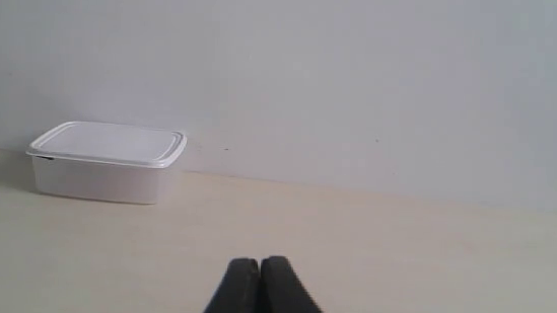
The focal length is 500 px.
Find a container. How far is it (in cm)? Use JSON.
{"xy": [84, 159], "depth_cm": 62.2}
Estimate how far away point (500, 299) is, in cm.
50.5
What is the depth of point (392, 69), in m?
0.65
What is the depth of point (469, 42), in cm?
61.9
